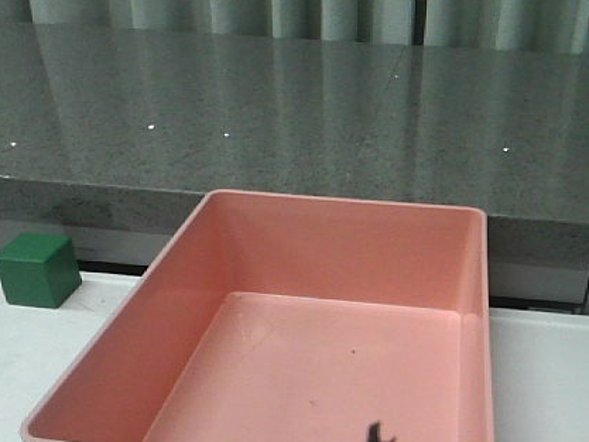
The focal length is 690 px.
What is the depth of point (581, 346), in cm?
59.0
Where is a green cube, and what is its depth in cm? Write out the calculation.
Pixel: (36, 266)
Edge pixels: (36, 233), (36, 305)
Apparent size = 305 - 233 = 72 px
True size ~ 6.6 cm
Distance from the camera = focal length * true size / apparent size = 690 * 6.6 / 72 = 63.2 cm
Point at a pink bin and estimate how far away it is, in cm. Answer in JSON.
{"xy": [293, 321], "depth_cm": 60.8}
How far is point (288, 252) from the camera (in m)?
0.618
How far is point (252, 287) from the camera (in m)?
0.644
